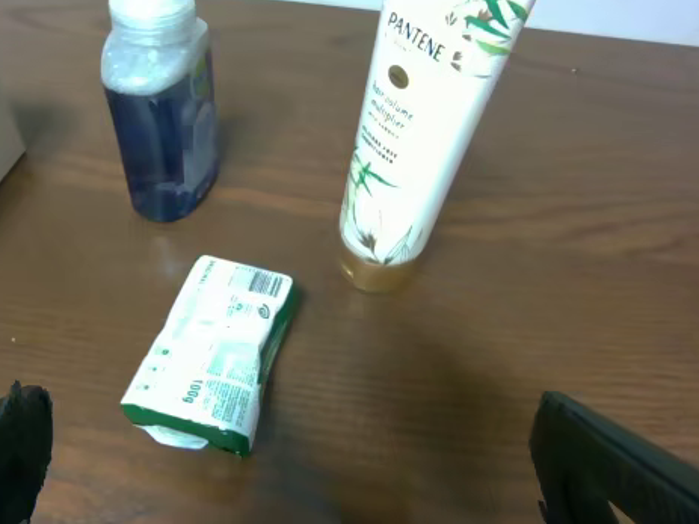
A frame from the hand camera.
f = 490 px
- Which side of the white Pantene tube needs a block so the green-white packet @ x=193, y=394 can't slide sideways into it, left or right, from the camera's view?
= left
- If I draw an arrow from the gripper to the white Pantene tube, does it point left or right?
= right
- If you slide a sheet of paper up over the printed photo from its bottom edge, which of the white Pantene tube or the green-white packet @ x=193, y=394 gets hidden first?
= the green-white packet
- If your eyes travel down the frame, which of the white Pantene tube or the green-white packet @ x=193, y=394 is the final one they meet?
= the green-white packet
